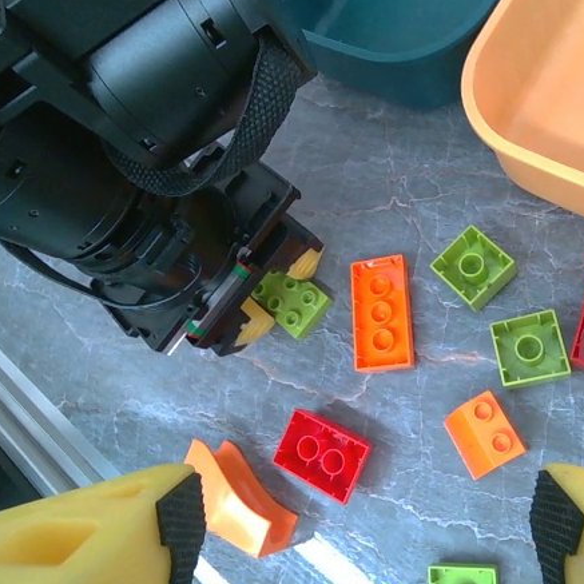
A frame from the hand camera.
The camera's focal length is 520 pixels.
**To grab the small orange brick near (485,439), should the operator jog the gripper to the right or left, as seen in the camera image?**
right

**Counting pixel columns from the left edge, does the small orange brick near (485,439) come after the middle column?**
yes

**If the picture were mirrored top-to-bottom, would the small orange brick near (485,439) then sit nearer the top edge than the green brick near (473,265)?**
yes

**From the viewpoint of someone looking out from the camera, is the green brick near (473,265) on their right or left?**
right

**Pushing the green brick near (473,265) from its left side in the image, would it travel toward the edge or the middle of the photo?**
the edge

